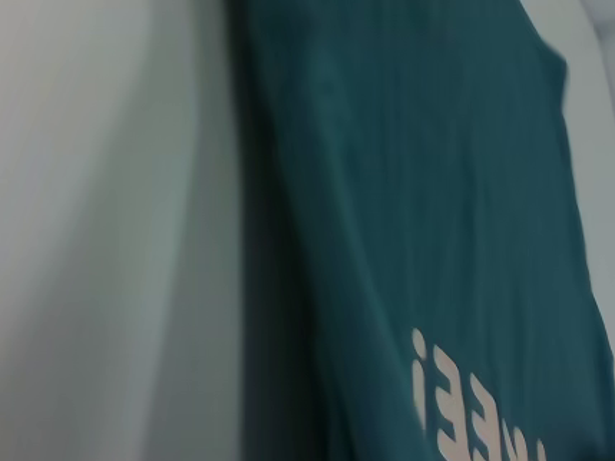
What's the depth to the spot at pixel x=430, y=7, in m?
0.559

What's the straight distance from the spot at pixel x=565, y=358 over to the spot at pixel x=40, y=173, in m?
0.459

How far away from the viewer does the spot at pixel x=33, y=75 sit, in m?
0.224

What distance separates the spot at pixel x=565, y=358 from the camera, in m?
0.595

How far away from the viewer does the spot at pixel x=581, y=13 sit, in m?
1.153

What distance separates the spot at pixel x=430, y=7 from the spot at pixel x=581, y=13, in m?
0.669

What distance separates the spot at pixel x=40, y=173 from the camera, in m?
0.215

